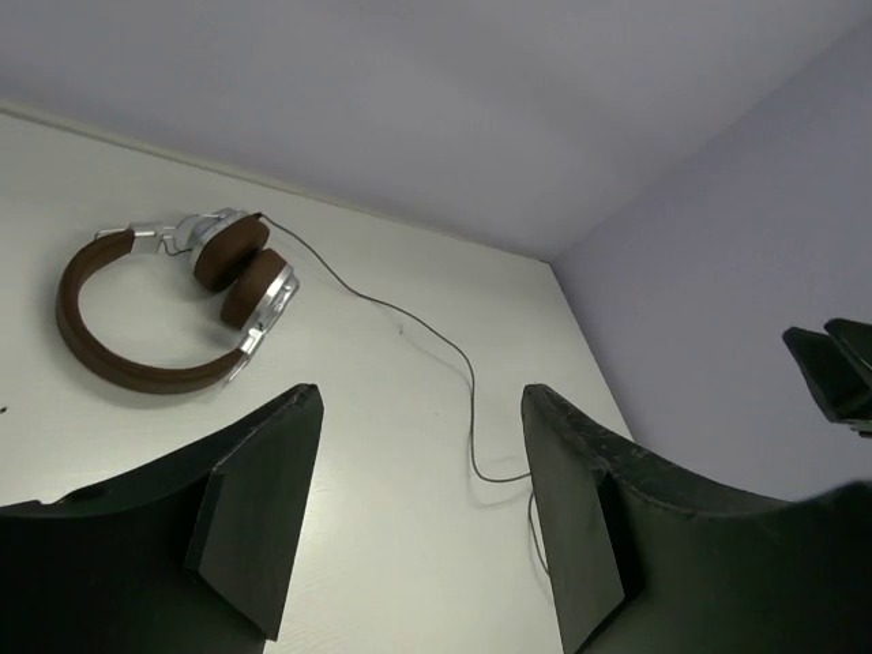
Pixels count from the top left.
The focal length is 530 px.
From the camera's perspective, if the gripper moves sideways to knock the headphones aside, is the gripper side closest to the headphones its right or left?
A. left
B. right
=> A
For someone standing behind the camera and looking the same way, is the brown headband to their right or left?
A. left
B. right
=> A
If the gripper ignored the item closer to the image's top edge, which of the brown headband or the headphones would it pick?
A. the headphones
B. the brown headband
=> B
